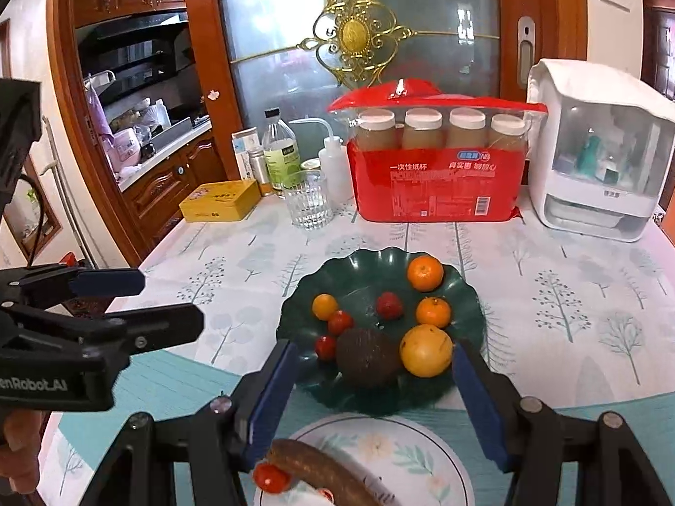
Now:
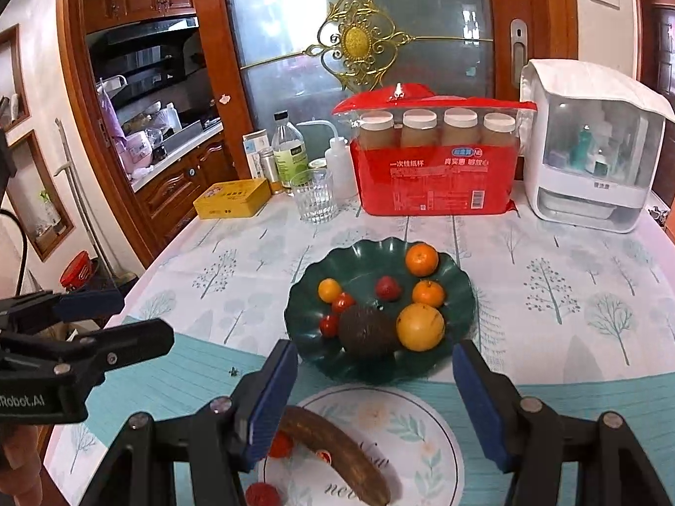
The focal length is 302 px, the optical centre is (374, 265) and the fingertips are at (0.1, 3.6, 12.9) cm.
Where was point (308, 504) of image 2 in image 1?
out of view
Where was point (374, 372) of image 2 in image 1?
[376, 401]
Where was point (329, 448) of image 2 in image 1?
[330, 485]
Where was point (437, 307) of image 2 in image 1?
[443, 327]
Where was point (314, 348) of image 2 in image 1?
[309, 372]
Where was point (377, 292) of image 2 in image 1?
[377, 309]
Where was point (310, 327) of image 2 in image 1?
[305, 347]
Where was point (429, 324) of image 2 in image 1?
[437, 350]
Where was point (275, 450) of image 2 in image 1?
[271, 486]
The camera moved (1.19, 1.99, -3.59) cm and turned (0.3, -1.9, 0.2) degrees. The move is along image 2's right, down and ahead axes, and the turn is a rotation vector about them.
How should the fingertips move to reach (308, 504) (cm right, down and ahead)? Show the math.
Same point in image 1: out of view, so can't triangulate
Depth by eye ≈ 21.8 cm
Right of the camera ≈ -6.4 cm
Down from the camera ≈ 23.0 cm
From the fingertips = (right, down, depth) − fingertips = (-6.4, 23.0, 21.8) − (0.1, 3.6, 12.9) = (-6.5, 19.4, 8.9) cm
Is that point where the fingertips would close? no
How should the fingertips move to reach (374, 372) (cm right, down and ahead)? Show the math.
Same point in image 1: (376, 401)
Lens distortion: too large to triangulate
Depth by eye ≈ 30.9 cm
Right of the camera ≈ 0.0 cm
Down from the camera ≈ 11.5 cm
From the fingertips = (right, down, depth) − fingertips = (0.0, 11.5, 30.9) − (0.1, 3.6, 12.9) = (-0.1, 7.9, 18.0) cm
Is that point where the fingertips would close? no
